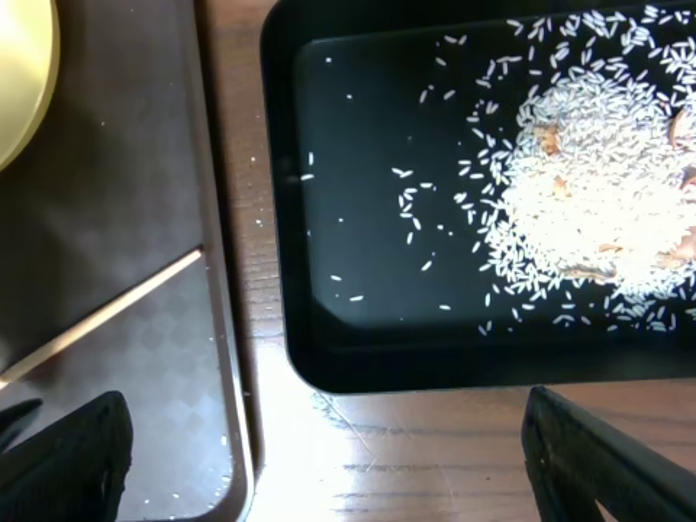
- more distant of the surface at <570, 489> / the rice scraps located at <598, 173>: rice scraps located at <598, 173>
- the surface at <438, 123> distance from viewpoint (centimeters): 24.8
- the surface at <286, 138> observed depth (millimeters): 246
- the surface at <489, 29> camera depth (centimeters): 24.2
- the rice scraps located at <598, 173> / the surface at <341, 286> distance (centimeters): 14.5
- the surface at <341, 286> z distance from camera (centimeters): 25.9
